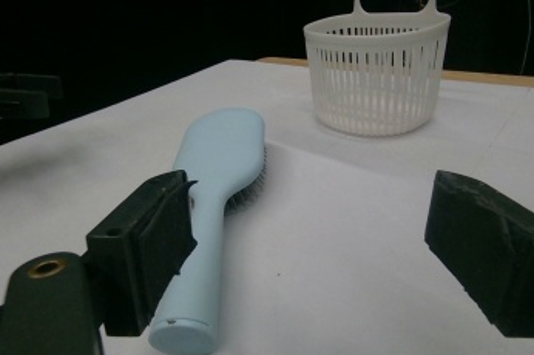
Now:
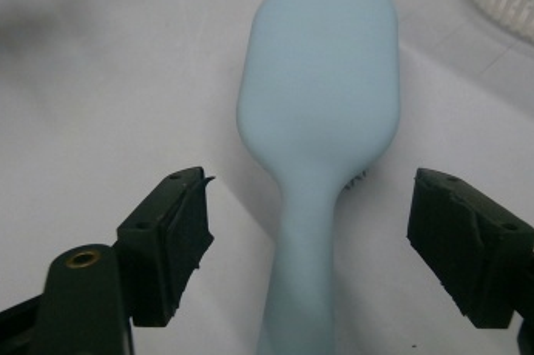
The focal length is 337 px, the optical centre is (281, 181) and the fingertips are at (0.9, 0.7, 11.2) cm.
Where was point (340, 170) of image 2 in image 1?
[226, 184]
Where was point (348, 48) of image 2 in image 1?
[234, 134]
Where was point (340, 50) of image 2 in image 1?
[230, 135]
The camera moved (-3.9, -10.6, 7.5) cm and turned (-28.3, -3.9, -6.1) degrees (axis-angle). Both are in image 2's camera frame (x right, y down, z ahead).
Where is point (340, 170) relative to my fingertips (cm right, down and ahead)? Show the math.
In image 1: (226, 184)
Lens distortion: small
Corrected for the turn = (226, 184) rotated by (28.3, 3.9, 6.1) degrees = (254, -1)
Parallax in y = -1 - 170 = -171 px
Pixels from centre = -1 - 181 = -182 px
Depth = (focal length * move down - pixels from centre * move ahead) / parallax = (337 * (-10.6) - (-182) * 7.5) / (-171) = (-3572.2 - (-1365)) / (-171) = -2207.2 / (-171) = 12.9 cm
Right of the camera = (x - centre x) * depth / focal length = (340 - 281) * 12.9 / 337 = 2.3 cm
Down from the camera = (y - centre y) * depth / focal length = (170 - 181) * 12.9 / 337 = -0.4 cm
Offset = (right, down, depth) - fingertips = (2.3, -0.4, 12.9) - (0.9, 0.7, 11.2) = (1.4, -1.1, 1.7) cm
Is that point where the fingertips would close? no
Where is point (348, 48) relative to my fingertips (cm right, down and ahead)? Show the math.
In image 1: (234, 134)
Lens distortion: small
Corrected for the turn = (234, 134) rotated by (28.3, 3.9, 6.1) degrees = (266, -70)
Parallax in y = -70 - 48 = -118 px
Pixels from centre = -70 - 181 = -251 px
Depth = (focal length * move down - pixels from centre * move ahead) / parallax = (337 * (-10.6) - (-251) * 7.5) / (-118) = (-3572.2 - (-1882.5)) / (-118) = -1689.7 / (-118) = 14.3 cm
Right of the camera = (x - centre x) * depth / focal length = (348 - 281) * 14.3 / 337 = 2.8 cm
Down from the camera = (y - centre y) * depth / focal length = (48 - 181) * 14.3 / 337 = -5.6 cm
Offset = (right, down, depth) - fingertips = (2.8, -5.6, 14.3) - (0.9, 0.7, 11.2) = (1.9, -6.3, 3.1) cm
Is that point where the fingertips would close? no
